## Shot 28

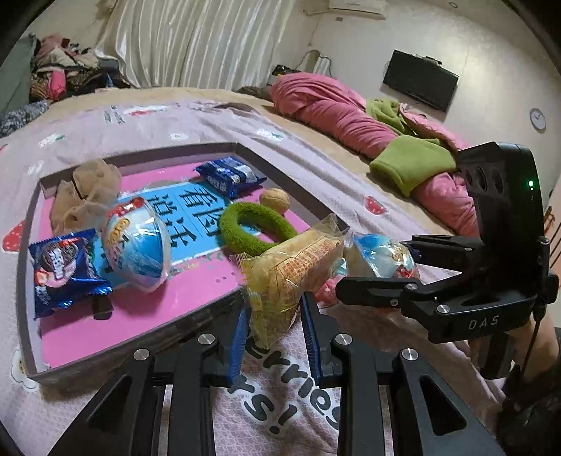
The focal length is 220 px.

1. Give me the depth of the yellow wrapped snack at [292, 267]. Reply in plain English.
It's 116 mm away.
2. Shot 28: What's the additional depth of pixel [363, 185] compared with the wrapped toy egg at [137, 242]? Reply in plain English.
335 mm farther.
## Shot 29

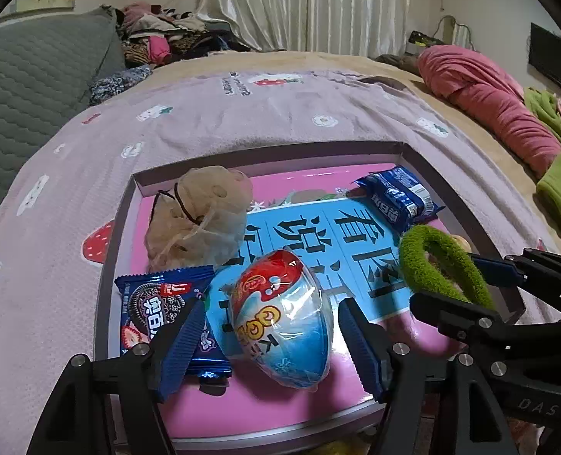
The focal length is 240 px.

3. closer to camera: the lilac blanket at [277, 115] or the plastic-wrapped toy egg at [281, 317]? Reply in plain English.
The plastic-wrapped toy egg is closer.
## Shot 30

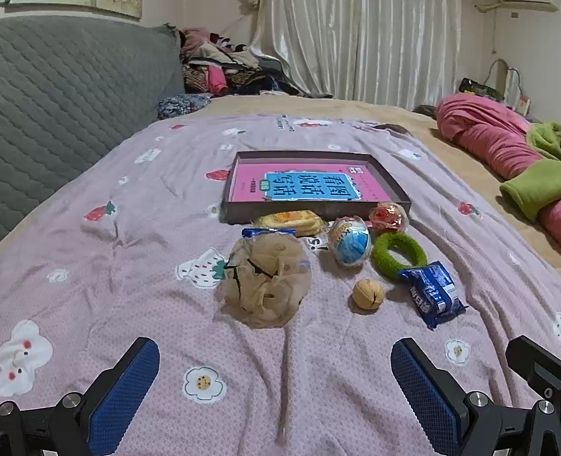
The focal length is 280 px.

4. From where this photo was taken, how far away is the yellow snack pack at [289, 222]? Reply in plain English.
The depth is 379 mm.
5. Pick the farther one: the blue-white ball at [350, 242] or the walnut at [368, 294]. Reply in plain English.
I think the blue-white ball.
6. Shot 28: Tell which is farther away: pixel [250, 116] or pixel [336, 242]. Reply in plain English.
Pixel [250, 116] is further.
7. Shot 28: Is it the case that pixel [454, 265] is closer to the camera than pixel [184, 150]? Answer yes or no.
yes
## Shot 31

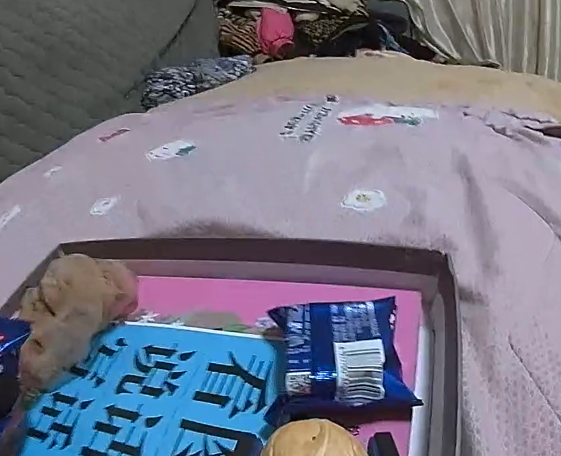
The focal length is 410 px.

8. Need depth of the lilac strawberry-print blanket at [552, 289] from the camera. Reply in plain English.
Looks like 214 mm.
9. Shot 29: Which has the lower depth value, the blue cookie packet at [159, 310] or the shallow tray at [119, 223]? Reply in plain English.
That's the blue cookie packet.
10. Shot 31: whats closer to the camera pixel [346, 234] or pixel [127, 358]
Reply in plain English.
Pixel [127, 358] is closest.
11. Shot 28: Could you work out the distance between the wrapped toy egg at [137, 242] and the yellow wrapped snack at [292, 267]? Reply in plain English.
Approximately 92 mm.
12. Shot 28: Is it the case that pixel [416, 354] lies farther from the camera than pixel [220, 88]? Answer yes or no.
no
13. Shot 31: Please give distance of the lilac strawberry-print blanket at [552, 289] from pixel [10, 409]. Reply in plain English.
Best guess: 323 mm.
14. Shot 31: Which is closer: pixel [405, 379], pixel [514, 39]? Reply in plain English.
Pixel [405, 379] is nearer.
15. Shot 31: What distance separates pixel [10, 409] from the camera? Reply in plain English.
Roughly 161 mm from the viewpoint.
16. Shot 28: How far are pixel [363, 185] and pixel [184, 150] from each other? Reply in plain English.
Close to 357 mm.
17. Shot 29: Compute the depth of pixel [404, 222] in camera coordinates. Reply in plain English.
Estimated at 180 mm.
